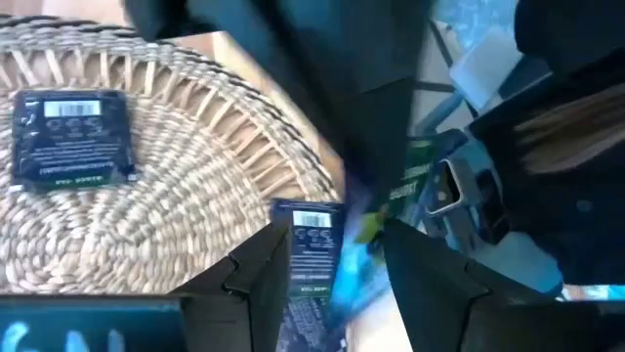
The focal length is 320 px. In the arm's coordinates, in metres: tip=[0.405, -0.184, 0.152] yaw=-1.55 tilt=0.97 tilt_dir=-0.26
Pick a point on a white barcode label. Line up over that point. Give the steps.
White barcode label: pixel (312, 219)
Going straight down, the gripper lands at: (254, 306)
Error right in the picture ≈ 0.038 m
Error up in the picture ≈ 0.068 m
Picture right, in the arm's axes = (cos(yaw), sin(yaw)) = (cos(-1.55), sin(-1.55)) = (0.021, -1.000)
Picture up, in the arm's axes = (-sin(yaw), cos(yaw)) = (1.000, 0.021)
Move = error right × picture right + error up × picture up = 0.038 × (0.021, -1.000) + 0.068 × (1.000, 0.021) = (0.069, -0.037) m
Goal = tip + move = (0.405, -0.184) + (0.069, -0.037) = (0.474, -0.221) m
Distance to move = √(0.069² + (-0.037)²) = 0.078 m
Already lined up (within 0.02 m)? 0.078 ≥ 0.02, so no
